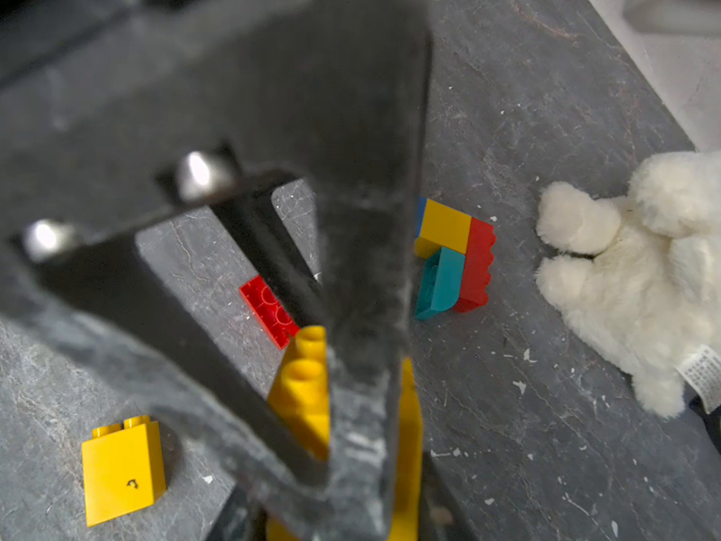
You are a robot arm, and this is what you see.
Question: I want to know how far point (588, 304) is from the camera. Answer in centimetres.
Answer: 30 centimetres

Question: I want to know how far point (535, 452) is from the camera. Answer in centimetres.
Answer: 30 centimetres

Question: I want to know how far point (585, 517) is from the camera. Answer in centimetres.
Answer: 30 centimetres

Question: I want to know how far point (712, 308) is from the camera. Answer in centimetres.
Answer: 23 centimetres

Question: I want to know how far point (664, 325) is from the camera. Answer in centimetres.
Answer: 26 centimetres

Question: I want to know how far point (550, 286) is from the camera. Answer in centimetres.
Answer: 32 centimetres

